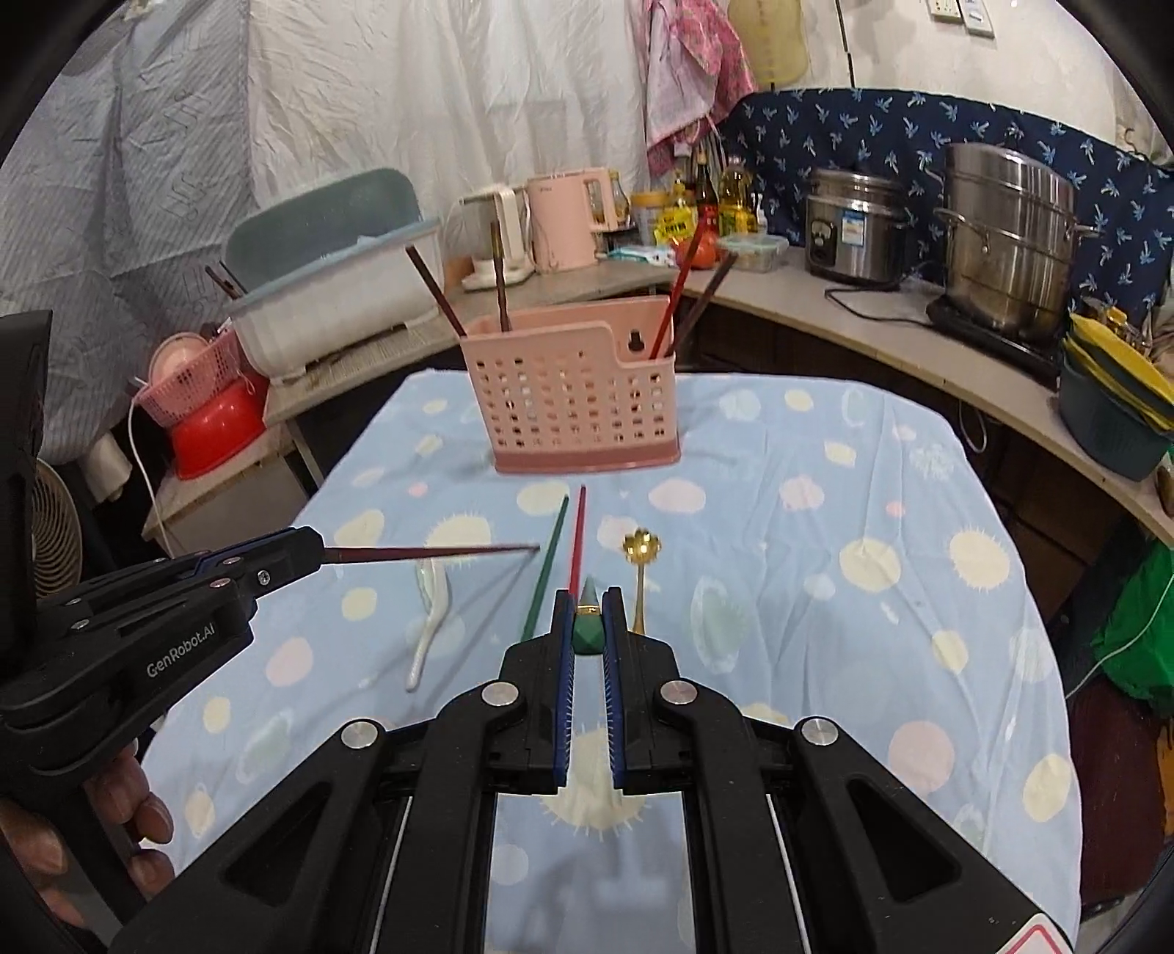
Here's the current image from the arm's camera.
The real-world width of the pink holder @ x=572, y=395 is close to 180mm.
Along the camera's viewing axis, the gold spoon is 339mm out.
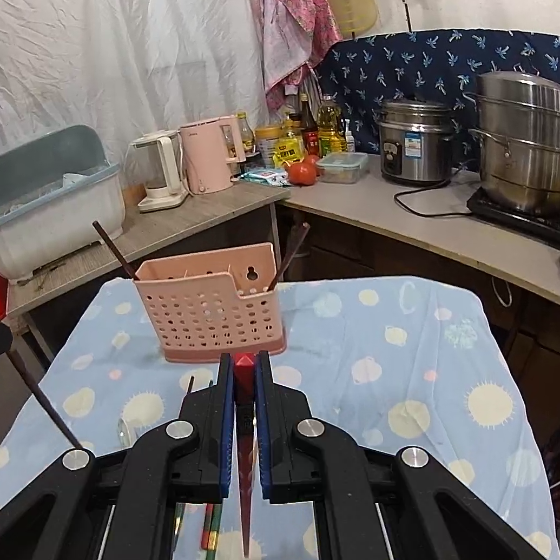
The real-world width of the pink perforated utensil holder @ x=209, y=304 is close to 182mm.
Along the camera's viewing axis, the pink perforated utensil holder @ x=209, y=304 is 430mm out.
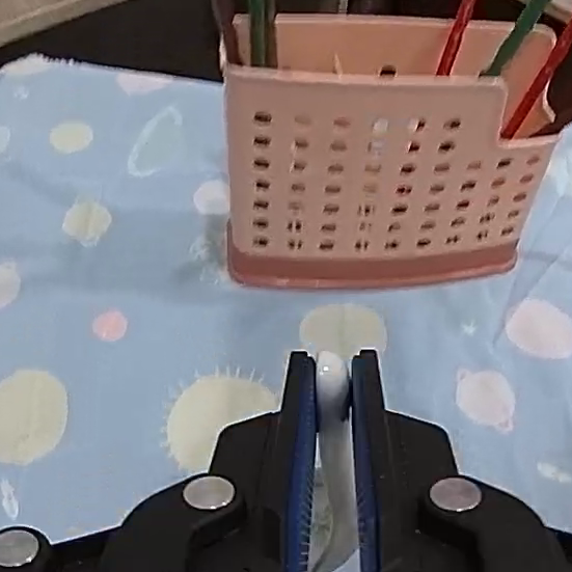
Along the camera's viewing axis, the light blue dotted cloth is 319mm out.
